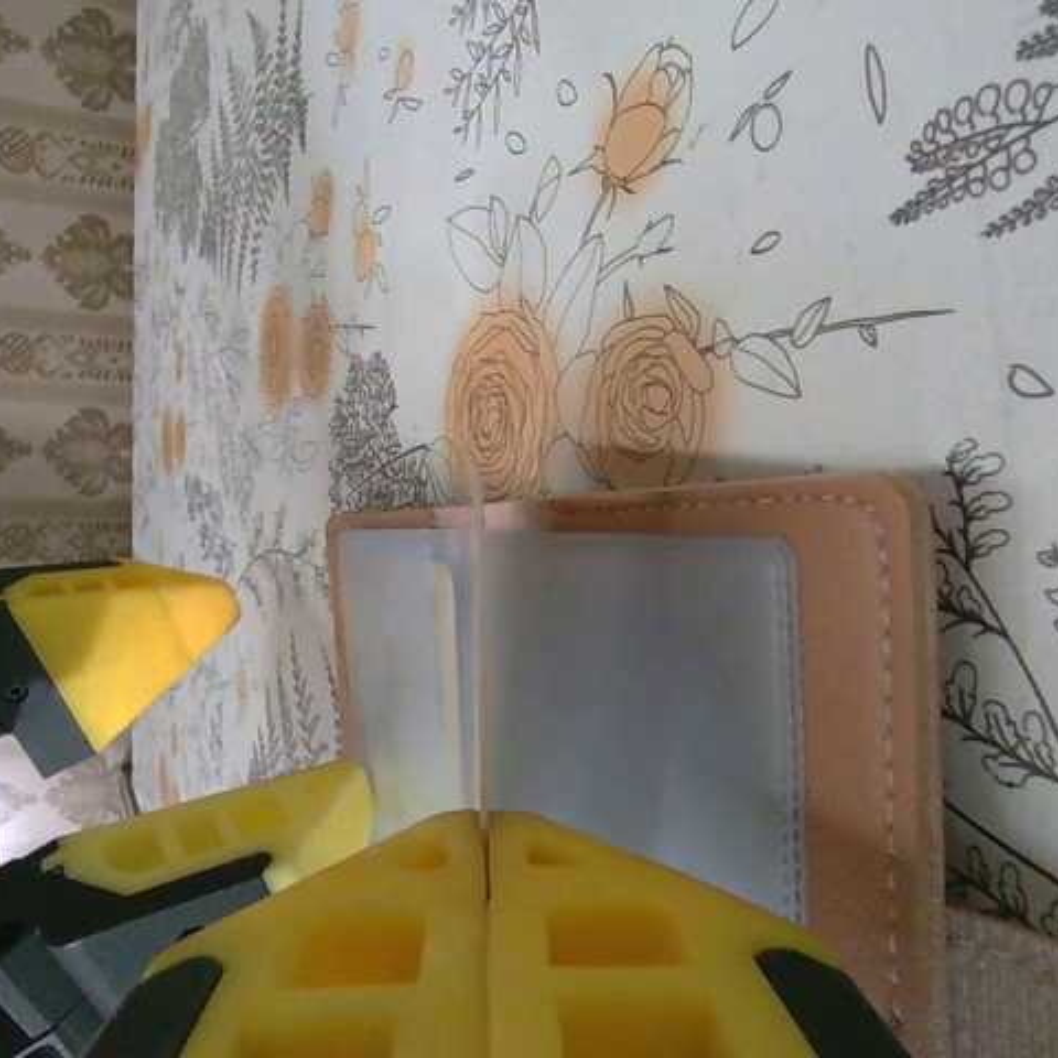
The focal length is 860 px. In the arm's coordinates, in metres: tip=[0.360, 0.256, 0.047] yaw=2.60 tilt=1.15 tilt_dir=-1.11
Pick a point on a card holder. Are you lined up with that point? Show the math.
Card holder: at (697, 666)
Spot straight below the gripper: (676, 821)
Gap right in the picture ≈ 0.006 m
Gap up in the picture ≈ 0.019 m
Picture right, in the arm's axes = (cos(yaw), sin(yaw)) = (cos(2.60), sin(2.60)) = (-0.857, 0.516)
Picture up, in the arm's axes = (-sin(yaw), cos(yaw)) = (-0.516, -0.857)
Move = gap right × picture right + gap up × picture up = 0.006 × (-0.857, 0.516) + 0.019 × (-0.516, -0.857) = (-0.015, -0.013) m
Goal = tip + move = (0.360, 0.256) + (-0.015, -0.013) = (0.345, 0.243) m
Distance to move = √((-0.015)² + (-0.013)²) = 0.01985 m
Lined up (within 0.02 m)? 0.01985 < 0.02, so yes
